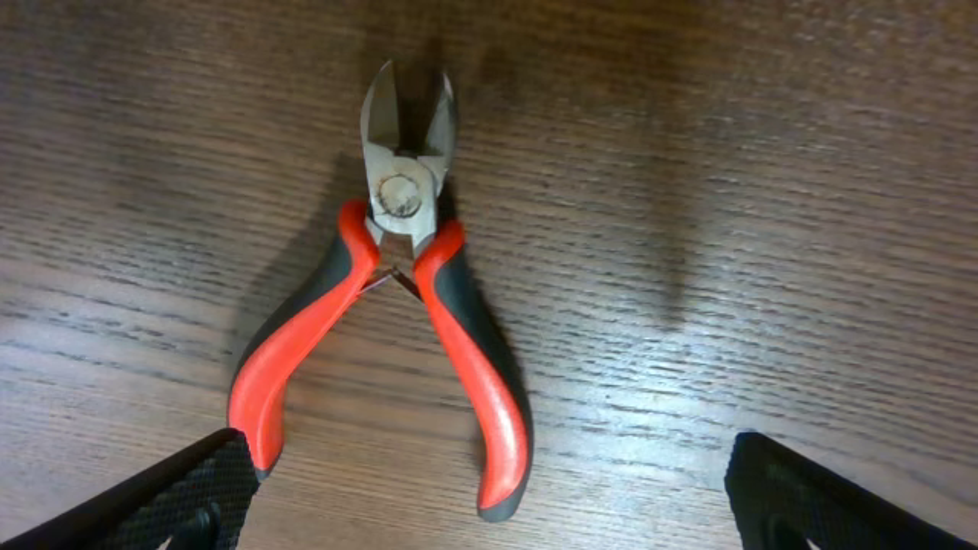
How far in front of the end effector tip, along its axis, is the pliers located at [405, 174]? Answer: The along-axis distance from the fingertips to the pliers located at [405, 174] works out to 0.7in.
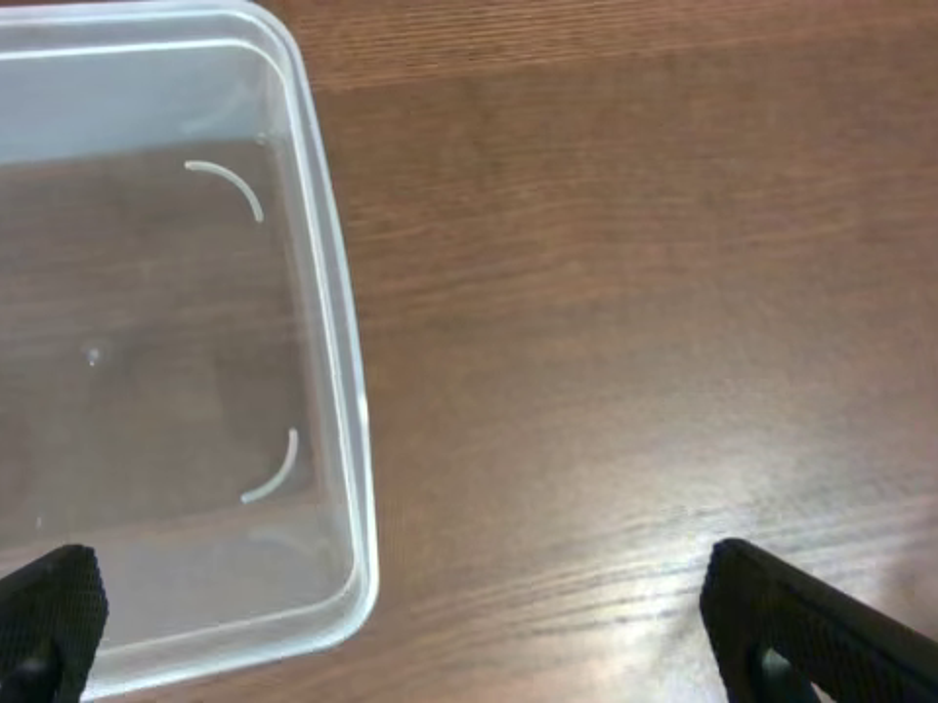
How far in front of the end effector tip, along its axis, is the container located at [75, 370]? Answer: The along-axis distance from the fingertips to the container located at [75, 370] works out to 6.4in.
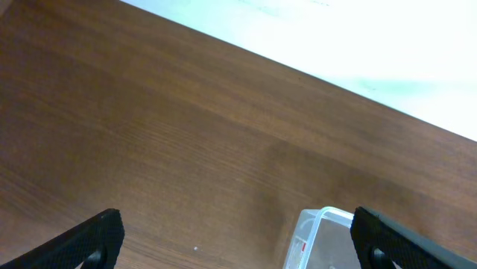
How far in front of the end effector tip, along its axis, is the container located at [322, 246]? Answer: The along-axis distance from the fingertips to the container located at [322, 246] works out to 8.9in.
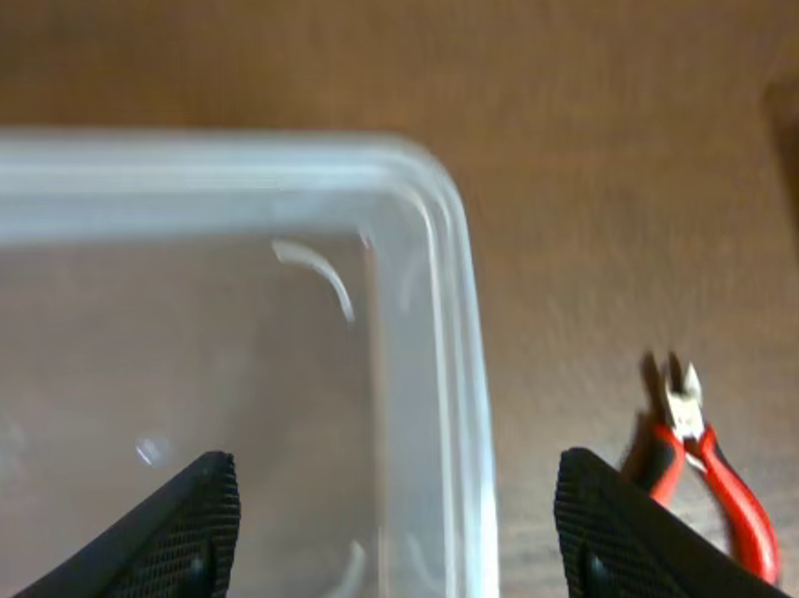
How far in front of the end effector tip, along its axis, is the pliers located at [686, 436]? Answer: The along-axis distance from the fingertips to the pliers located at [686, 436] works out to 4.8in.
